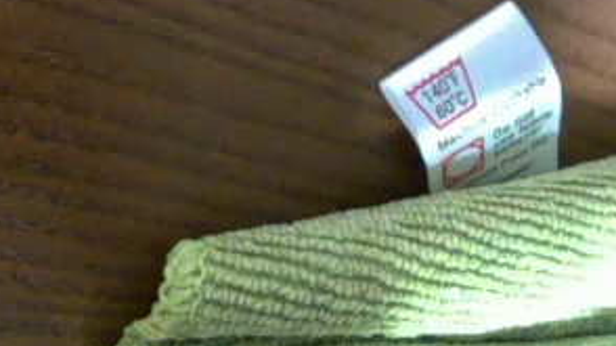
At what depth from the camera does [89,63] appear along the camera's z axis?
2.82 inches

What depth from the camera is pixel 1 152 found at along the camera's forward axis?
0.230 feet

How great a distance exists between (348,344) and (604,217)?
0.128ft

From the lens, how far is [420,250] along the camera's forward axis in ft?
0.298

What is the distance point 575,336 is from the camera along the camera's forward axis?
110mm

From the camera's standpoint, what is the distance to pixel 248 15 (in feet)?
0.259

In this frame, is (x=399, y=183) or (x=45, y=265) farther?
(x=399, y=183)

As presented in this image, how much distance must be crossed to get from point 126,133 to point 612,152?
0.277ft

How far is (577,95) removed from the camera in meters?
0.112

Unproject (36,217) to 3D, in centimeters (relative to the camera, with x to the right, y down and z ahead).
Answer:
(-3.2, 0.5, 7.5)

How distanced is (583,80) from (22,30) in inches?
3.29

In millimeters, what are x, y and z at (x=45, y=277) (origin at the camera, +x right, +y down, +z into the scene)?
(-32, 13, 79)

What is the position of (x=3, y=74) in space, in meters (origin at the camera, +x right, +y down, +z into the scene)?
(-0.032, -0.010, 0.067)

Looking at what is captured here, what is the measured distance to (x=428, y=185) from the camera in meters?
0.103

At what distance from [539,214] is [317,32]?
0.039m

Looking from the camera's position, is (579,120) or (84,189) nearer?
(84,189)

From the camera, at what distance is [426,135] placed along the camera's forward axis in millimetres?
99

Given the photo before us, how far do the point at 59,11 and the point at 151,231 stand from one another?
3.0cm

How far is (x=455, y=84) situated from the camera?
0.322ft

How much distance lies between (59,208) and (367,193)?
44mm

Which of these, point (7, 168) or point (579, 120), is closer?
point (7, 168)
